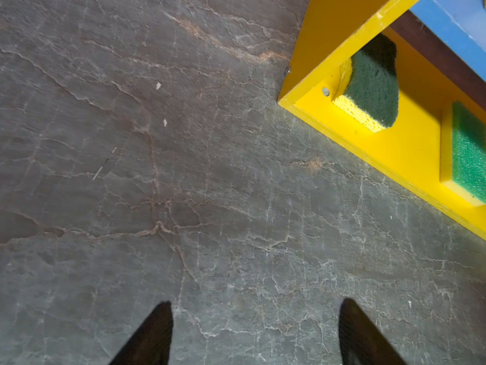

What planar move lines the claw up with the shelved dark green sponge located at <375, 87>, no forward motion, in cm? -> Right by 12.8 cm, up by 1.7 cm.
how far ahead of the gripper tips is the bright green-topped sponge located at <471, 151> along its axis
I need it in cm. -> 25.5 cm.
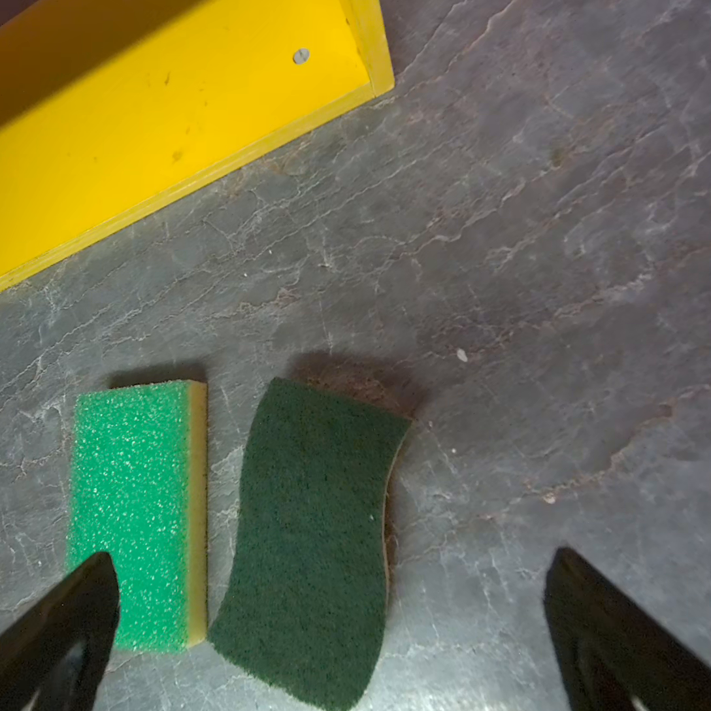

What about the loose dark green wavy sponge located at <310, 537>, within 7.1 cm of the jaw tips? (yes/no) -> No.
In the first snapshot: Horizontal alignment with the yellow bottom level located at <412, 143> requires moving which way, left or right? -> Right.
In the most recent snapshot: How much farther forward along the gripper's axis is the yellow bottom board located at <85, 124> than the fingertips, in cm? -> 25.6 cm.
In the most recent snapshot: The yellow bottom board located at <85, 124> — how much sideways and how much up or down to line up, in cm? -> Left by 15.3 cm, up by 6.9 cm.
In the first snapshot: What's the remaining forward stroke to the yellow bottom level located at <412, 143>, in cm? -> 24.3 cm.
